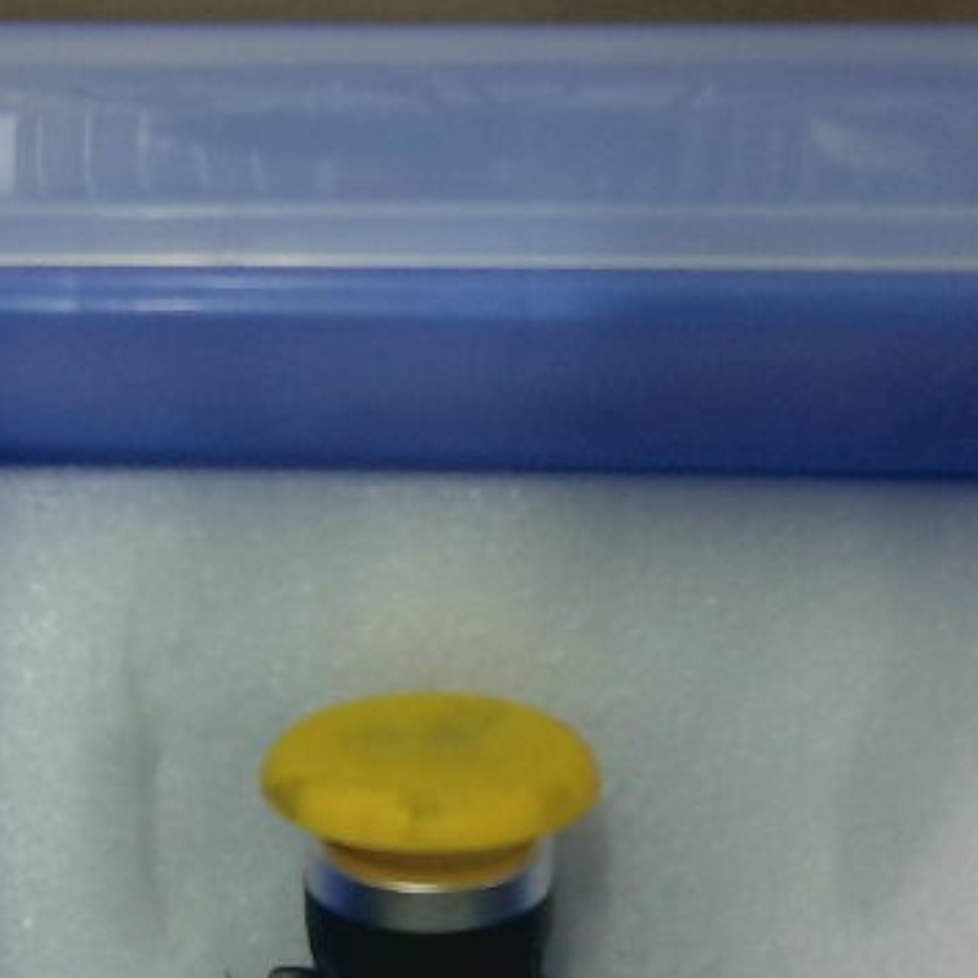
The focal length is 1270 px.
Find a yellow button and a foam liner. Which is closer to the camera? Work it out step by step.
Yellow button: at (399, 776), depth ≈ 13.9 cm
Foam liner: at (874, 707), depth ≈ 16.5 cm
Depths: 13.9 < 16.5
Answer: yellow button
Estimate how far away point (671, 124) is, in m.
0.128
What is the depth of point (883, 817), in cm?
16.7
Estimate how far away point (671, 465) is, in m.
0.159
